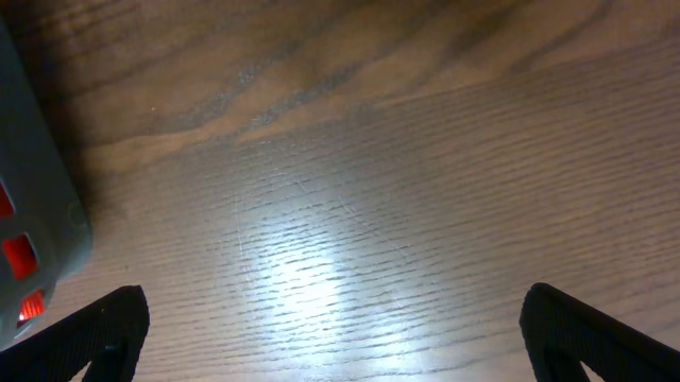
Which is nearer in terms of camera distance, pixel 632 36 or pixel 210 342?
pixel 632 36

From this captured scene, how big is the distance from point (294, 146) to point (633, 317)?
0.21 m

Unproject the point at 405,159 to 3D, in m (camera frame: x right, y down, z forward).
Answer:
(0.036, -0.016, 0.181)

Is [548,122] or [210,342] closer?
[548,122]

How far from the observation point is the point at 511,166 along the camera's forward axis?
0.18 m

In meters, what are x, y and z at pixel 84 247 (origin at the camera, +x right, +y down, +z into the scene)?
(-0.152, 0.035, 0.206)

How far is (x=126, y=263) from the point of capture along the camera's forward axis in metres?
0.22

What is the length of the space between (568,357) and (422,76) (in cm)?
13.2

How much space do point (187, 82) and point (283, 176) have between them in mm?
71

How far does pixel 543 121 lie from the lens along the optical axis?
16.9 cm

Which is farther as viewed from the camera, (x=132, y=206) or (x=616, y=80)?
(x=132, y=206)

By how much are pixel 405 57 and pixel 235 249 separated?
143 millimetres

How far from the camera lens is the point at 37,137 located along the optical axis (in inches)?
7.24

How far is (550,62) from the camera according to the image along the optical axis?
0.16m

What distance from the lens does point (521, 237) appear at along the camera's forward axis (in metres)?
0.18

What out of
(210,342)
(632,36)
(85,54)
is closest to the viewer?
(632,36)

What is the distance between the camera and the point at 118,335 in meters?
0.08

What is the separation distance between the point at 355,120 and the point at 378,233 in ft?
0.21

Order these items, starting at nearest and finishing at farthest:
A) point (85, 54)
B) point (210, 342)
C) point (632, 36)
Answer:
point (632, 36)
point (85, 54)
point (210, 342)

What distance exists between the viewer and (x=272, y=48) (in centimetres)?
17.3

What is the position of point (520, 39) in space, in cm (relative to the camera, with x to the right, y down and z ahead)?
(8.6, -7.0, 16.0)

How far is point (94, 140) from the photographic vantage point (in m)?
0.20

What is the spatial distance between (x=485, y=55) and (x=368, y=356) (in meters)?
0.18
